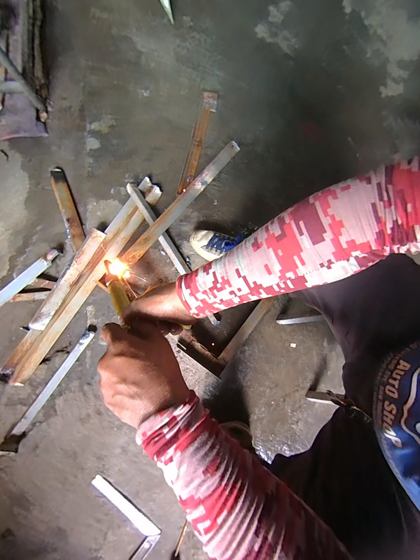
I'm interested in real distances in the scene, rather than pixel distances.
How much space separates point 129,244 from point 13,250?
0.42 metres

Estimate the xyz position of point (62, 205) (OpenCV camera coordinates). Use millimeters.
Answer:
(-537, -270, 757)

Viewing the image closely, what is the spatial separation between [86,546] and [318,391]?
813mm

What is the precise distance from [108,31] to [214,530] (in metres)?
1.65

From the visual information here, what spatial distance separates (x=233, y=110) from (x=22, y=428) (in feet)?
4.38

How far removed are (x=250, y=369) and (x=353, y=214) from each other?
0.62 metres

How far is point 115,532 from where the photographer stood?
0.60m

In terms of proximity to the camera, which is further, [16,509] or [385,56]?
[385,56]

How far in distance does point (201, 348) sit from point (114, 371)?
42.9cm

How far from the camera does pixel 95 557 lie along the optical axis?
1.934ft

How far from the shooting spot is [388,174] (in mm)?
166

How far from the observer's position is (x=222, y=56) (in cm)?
95.3

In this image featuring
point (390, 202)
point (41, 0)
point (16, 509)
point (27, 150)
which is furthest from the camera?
point (41, 0)

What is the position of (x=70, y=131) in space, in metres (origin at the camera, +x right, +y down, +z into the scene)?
(-0.558, -0.594, 0.834)

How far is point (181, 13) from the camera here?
980mm

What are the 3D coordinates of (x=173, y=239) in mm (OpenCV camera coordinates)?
(-130, -146, 745)

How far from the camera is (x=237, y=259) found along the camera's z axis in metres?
0.23

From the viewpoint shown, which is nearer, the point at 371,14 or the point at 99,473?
the point at 99,473

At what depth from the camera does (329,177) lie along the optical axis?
822 mm

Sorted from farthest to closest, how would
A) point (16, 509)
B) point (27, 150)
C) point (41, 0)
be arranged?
point (41, 0)
point (27, 150)
point (16, 509)

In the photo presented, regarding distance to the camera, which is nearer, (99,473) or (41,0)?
(99,473)

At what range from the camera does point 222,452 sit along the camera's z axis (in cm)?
18.6

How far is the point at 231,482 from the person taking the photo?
0.570ft
